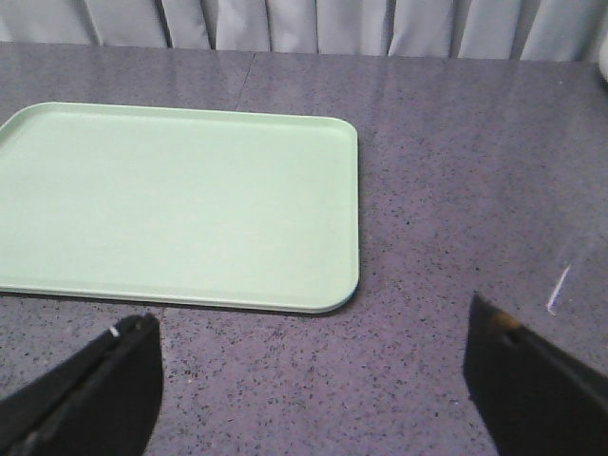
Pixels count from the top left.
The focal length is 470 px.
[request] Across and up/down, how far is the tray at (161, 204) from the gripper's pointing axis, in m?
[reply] 0.130 left / 0.066 down
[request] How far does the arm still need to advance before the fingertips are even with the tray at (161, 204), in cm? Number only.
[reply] 29.8
